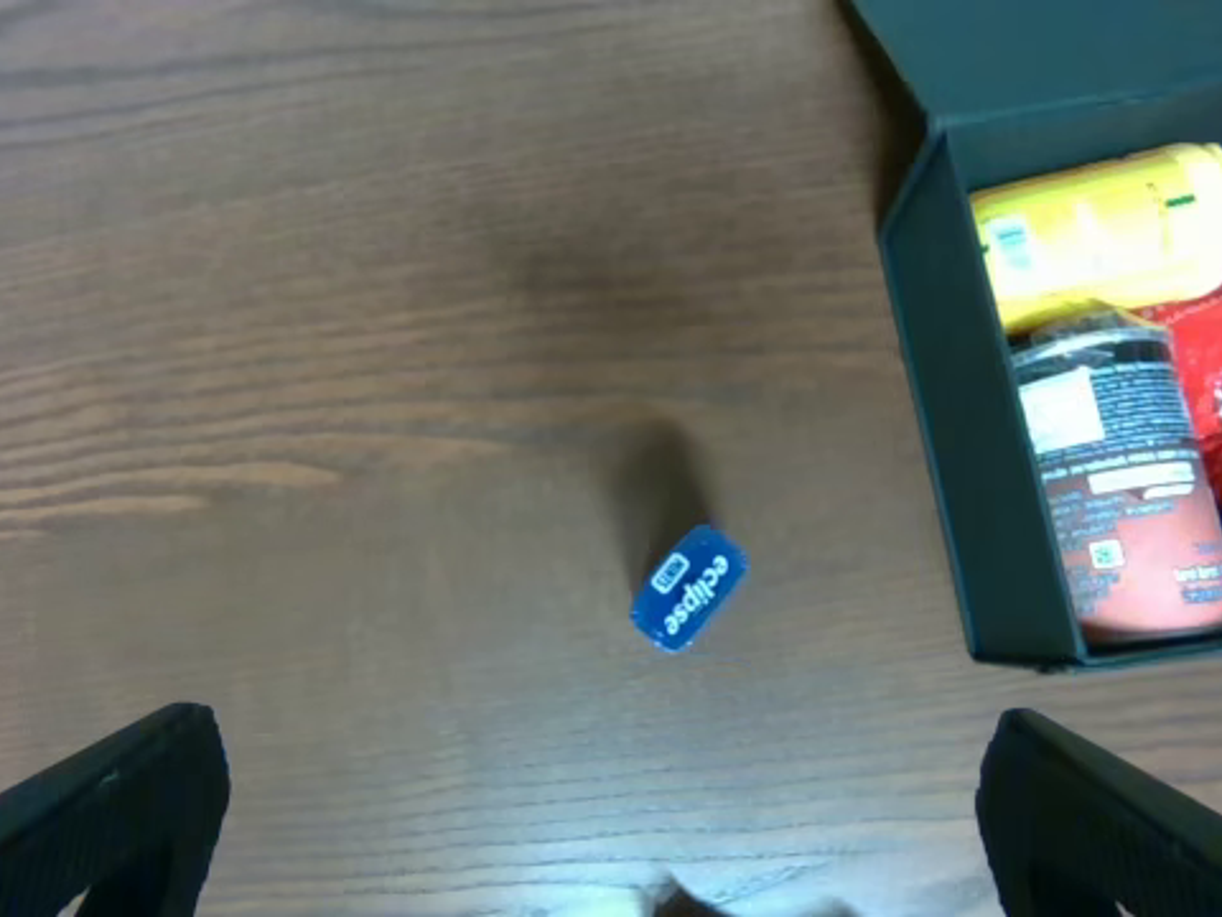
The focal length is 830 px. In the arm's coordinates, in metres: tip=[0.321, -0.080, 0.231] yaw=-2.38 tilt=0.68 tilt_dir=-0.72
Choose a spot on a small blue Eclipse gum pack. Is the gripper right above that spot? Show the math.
Small blue Eclipse gum pack: at (686, 589)
Spot straight below the gripper: (631, 677)
Gap right in the image ≈ 0.018 m
Gap up in the image ≈ 0.029 m
Image right, in the arm's axes = (cos(yaw), sin(yaw)) = (cos(-2.38), sin(-2.38)) = (-0.724, -0.690)
Image up, in the arm's axes = (-sin(yaw), cos(yaw)) = (0.690, -0.724)
Move = gap right * image right + gap up * image up = 0.018 * (-0.724, -0.690) + 0.029 * (0.690, -0.724) = (0.007, -0.033) m
New position = tip + move = (0.321, -0.080) + (0.007, -0.033) = (0.328, -0.113) m
Length of the move = sqrt(0.007^2 + (-0.033)^2) = 0.034 m
Lined up (within 0.02 m)? 0.034 >= 0.02, so no
